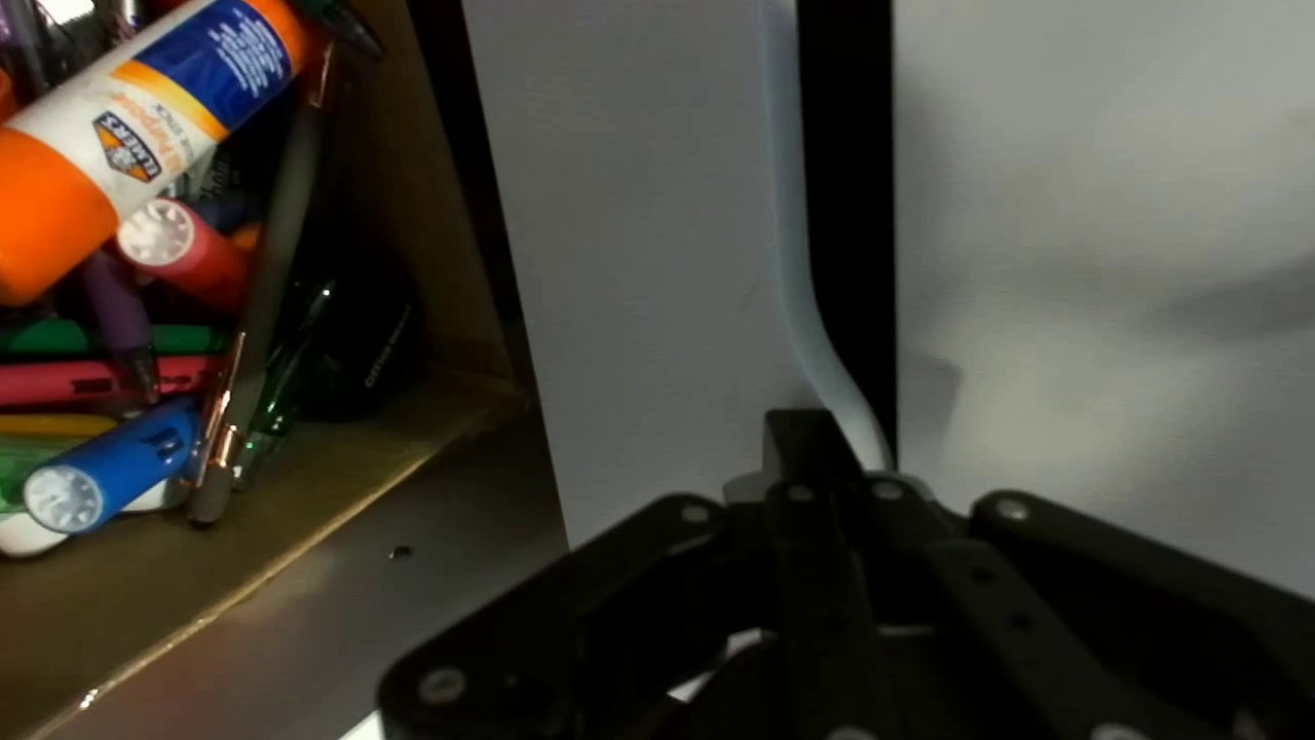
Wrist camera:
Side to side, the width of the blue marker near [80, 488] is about 0.018 meters.
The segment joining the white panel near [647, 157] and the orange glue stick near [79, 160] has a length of 0.117 meters.
